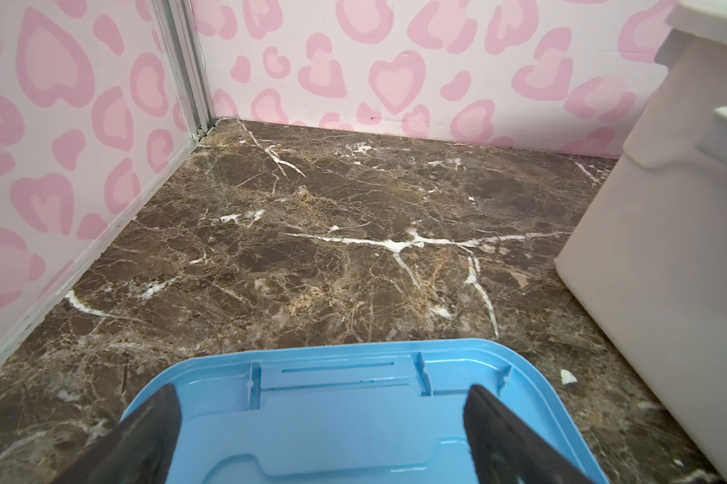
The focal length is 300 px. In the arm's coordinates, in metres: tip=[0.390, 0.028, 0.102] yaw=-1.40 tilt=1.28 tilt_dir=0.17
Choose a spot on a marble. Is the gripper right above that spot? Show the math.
Marble: at (308, 237)
Where the gripper would land: (314, 469)
Error right in the image ≈ -0.007 m
Error up in the image ≈ 0.166 m
Image right, in the arm's axes = (cos(yaw), sin(yaw)) = (cos(-1.40), sin(-1.40)) = (0.170, -0.985)
Image up, in the arm's axes = (-sin(yaw), cos(yaw)) = (0.985, 0.170)
Move = error right × image right + error up × image up = -0.007 × (0.170, -0.985) + 0.166 × (0.985, 0.170) = (0.162, 0.035) m
New position = tip + move = (0.390, 0.028) + (0.162, 0.035) = (0.552, 0.063) m
Distance to move = √(0.162² + 0.035²) = 0.166 m
Lined up (within 0.02 m)? 0.166 ≥ 0.02, so no
